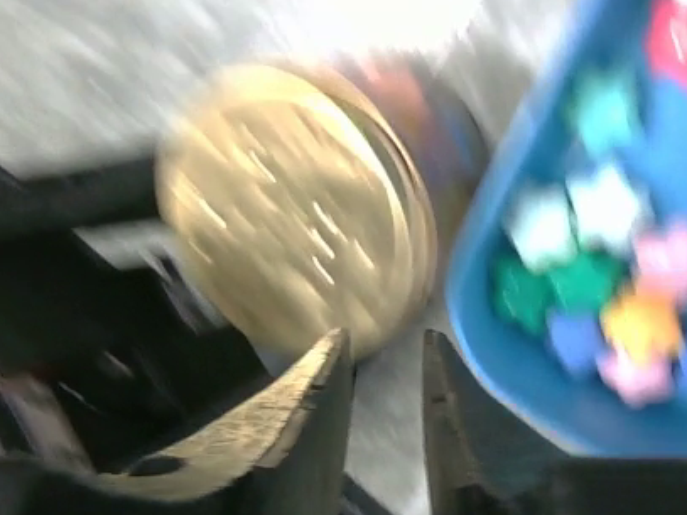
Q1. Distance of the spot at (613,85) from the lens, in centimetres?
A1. About 17.9 cm

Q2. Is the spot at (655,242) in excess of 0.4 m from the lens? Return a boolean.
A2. False

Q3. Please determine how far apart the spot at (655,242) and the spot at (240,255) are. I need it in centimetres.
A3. About 12.3 cm

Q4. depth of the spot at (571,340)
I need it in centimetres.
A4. About 20.7 cm

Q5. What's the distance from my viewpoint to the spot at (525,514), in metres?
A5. About 0.045 m

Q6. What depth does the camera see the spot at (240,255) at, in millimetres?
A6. About 203 mm

